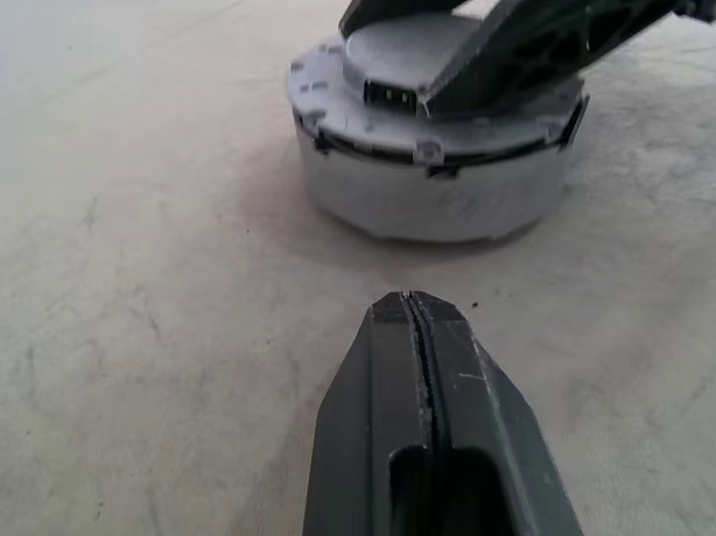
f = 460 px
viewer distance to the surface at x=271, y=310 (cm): 11.1
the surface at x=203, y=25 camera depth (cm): 30.3
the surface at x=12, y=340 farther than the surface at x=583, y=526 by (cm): 3.7
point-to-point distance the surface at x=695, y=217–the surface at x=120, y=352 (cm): 15.1
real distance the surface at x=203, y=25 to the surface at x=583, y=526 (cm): 33.6
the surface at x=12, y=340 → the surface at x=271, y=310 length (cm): 6.2
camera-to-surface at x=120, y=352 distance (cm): 10.5
